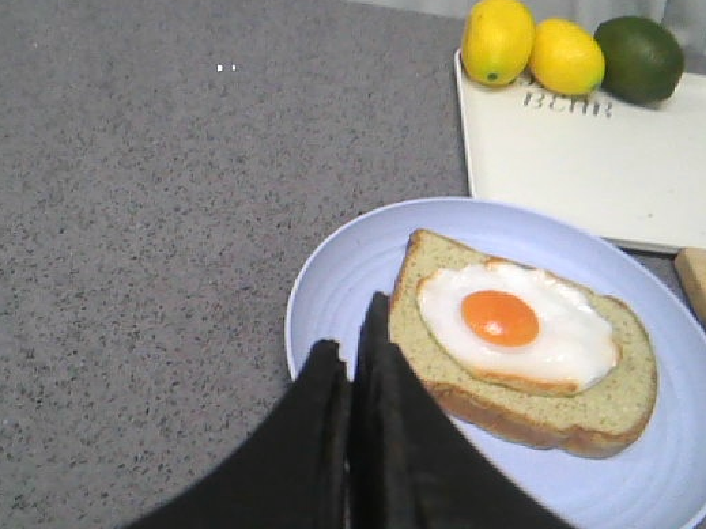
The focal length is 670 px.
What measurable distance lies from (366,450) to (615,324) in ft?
0.999

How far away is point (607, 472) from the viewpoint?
32.7 cm

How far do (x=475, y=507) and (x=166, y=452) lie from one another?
0.269 metres

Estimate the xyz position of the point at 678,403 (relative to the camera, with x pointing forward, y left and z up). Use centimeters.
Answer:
(35.3, -17.0, -7.2)

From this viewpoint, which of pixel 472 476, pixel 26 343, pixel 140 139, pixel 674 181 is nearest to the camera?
pixel 472 476

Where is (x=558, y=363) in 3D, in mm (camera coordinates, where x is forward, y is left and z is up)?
(330, -101, -49)

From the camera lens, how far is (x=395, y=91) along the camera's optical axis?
57.1cm

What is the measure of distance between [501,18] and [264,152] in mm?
241

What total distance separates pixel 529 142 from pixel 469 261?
190mm

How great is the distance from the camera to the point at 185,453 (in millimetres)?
313

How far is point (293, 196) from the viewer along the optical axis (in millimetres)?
453

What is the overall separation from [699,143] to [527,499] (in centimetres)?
57.7

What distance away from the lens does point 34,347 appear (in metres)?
0.345

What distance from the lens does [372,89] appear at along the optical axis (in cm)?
56.9

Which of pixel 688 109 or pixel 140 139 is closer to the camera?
pixel 140 139

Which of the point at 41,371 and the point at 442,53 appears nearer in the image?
the point at 41,371

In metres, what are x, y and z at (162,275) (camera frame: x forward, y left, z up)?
(0.389, 0.110, -0.006)

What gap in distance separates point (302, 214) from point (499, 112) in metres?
0.221

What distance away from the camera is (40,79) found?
0.517 metres

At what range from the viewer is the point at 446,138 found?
1.733 ft

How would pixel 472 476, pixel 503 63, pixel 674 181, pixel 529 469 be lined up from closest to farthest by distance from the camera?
pixel 472 476 < pixel 529 469 < pixel 674 181 < pixel 503 63

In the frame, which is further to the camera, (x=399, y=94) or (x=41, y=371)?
(x=399, y=94)

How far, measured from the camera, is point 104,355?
1.134ft
